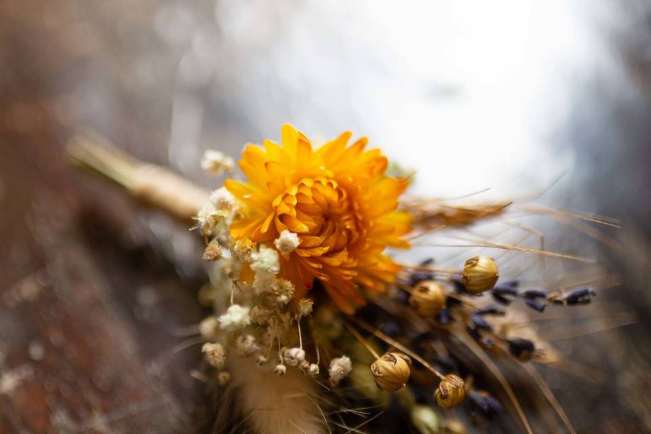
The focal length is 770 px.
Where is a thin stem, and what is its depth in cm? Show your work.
Location: (395, 344)
Edges: (348, 317), (445, 377)
Apparent size = √((445 - 348)² + (377 - 317)²) = 114 px
Real size ≈ 2.4 cm
Depth = focal length · real size / apparent size = 770 · 2.4 / 114 = 16.2 cm
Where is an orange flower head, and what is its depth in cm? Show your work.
Location: (324, 212)
Edges: (248, 146), (395, 277)
Apparent size = √((395 - 248)² + (277 - 146)²) = 197 px
Real size ≈ 3.7 cm
Depth = focal length · real size / apparent size = 770 · 3.7 / 197 = 14.5 cm
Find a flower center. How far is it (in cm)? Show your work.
Location: (321, 213)
Edges: (283, 194), (361, 232)
Apparent size = √((361 - 283)² + (232 - 194)²) = 87 px
Real size ≈ 1.6 cm
Depth = focal length · real size / apparent size = 770 · 1.6 / 87 = 14.2 cm
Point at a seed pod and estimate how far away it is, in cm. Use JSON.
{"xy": [391, 371], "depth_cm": 14.2}
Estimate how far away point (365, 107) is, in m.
0.213
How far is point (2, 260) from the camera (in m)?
0.191
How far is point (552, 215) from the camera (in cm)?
19.1
